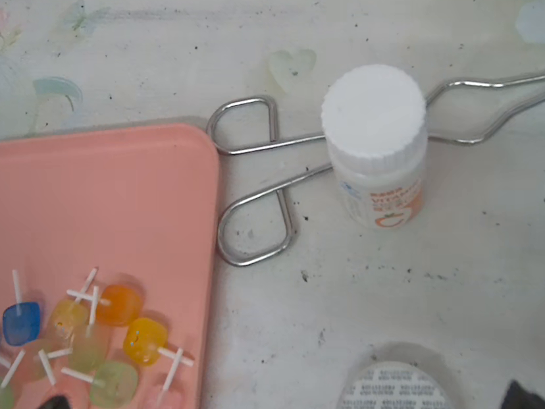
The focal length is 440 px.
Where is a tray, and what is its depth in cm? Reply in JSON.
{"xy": [65, 204], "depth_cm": 29.2}
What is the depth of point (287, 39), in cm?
31.3
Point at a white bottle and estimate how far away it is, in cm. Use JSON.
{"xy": [372, 103], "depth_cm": 17.8}
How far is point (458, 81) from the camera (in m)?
0.265
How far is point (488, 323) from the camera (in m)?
0.211
